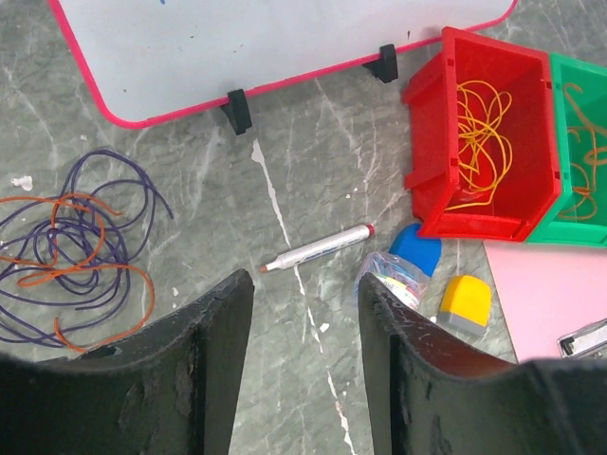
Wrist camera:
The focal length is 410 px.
Is pixel (191, 293) set back farther from the camera than the pink clipboard at (565, 295)? True or false?
Answer: False
When you look at this photo, can you tell me which of the two, the red bin at (427, 124) or the blue-capped jar at (404, 266), is positioned farther away from the camera that took it?
Answer: The red bin
I want to know how far pixel (376, 258) is from the camera. No need to be exact. Spell it out.
Answer: Three hundred forty-three millimetres
What's the depth to the marker at (319, 248)? No need to be exact. Spell it out.
Answer: Three hundred fifty-nine millimetres
Let me know the depth of pixel (352, 352). No need to be exact. Spell it out.
Answer: Three hundred sixty-four millimetres
What is the range offset of pixel (564, 193) behind pixel (45, 305)? No need to be exact. Spell it out.
Answer: Fifty-eight millimetres
Please report the distance between the lens and pixel (53, 74). No need to be exact. Spell it out.
Answer: Three hundred twenty-eight millimetres
distance from camera to pixel (254, 145)? No need to be exact. Spell it out.
Answer: Three hundred sixty-seven millimetres
